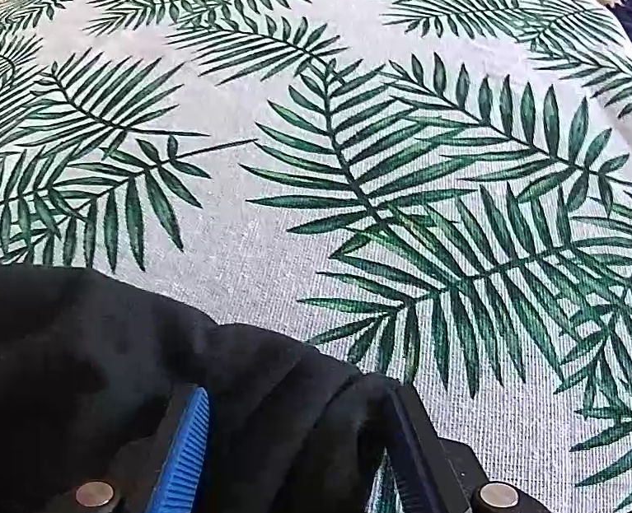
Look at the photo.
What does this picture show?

It shows a robot gripper at a bunched black cloth lying on light fabric with a green leaf print.

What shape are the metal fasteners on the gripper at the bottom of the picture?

Round

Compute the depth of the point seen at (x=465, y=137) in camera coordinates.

~18.3cm

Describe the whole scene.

A pale fabric printed with green palm leaves covers most of the view. A dark, folded piece of cloth lies over it at the lower left. Two gripper fingers, one showing a ridged blue pad, reach in from the bottom edge around part of the dark cloth.

